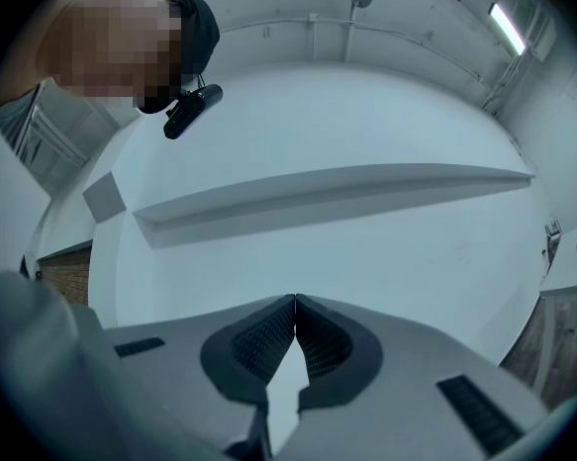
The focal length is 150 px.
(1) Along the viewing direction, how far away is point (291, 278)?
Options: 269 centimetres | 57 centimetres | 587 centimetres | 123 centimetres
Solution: 57 centimetres
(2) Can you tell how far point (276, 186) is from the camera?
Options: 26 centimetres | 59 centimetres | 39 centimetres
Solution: 59 centimetres
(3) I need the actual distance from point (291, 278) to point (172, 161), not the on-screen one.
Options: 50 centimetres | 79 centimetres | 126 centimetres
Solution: 79 centimetres
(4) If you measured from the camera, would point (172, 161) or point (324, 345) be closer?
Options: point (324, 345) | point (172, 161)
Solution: point (324, 345)
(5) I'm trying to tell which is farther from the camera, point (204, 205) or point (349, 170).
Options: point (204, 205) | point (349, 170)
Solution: point (204, 205)
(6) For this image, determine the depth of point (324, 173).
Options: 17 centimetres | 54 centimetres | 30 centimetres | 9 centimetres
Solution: 54 centimetres
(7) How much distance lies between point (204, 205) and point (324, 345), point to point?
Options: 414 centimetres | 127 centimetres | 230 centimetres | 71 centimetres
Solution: 71 centimetres
